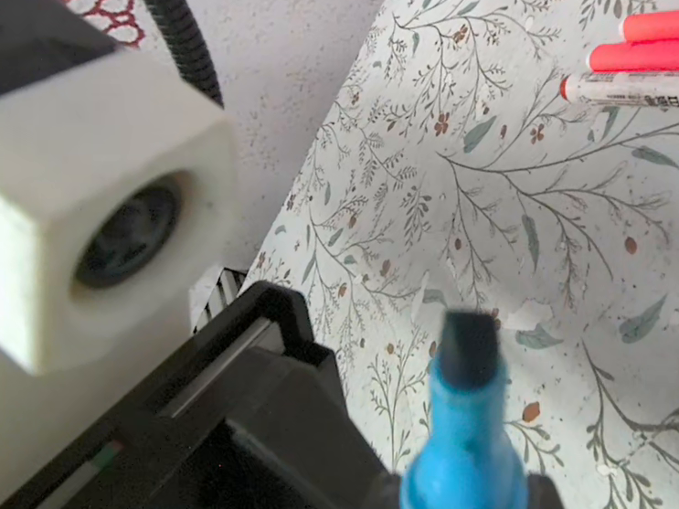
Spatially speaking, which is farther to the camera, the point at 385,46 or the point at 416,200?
the point at 385,46

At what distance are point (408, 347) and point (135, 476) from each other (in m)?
0.267

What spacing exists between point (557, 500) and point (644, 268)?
188mm

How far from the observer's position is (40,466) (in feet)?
0.457

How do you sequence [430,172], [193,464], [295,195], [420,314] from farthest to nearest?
[295,195] > [430,172] > [420,314] > [193,464]

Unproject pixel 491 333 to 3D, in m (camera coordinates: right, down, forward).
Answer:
(0.015, 0.007, 0.059)

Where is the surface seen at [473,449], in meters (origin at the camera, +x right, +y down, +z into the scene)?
(0.014, 0.018, 0.064)

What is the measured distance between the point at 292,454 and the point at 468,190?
0.272 meters

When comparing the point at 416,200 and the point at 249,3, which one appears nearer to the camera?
the point at 416,200

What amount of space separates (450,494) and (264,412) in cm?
7.4

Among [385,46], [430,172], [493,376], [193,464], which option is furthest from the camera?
[385,46]

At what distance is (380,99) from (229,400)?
43.7 cm

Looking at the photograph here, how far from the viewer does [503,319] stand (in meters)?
0.316

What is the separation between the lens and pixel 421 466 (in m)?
0.070

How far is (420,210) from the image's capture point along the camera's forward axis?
16.63 inches

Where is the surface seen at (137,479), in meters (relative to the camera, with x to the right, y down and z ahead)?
(-0.035, 0.037, 0.129)

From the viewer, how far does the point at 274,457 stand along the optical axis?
0.131m

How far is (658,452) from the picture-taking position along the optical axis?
219 millimetres

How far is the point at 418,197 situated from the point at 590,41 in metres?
0.161

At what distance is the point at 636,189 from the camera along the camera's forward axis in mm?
259

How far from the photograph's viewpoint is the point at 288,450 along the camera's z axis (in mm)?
132

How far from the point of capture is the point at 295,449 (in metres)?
0.132
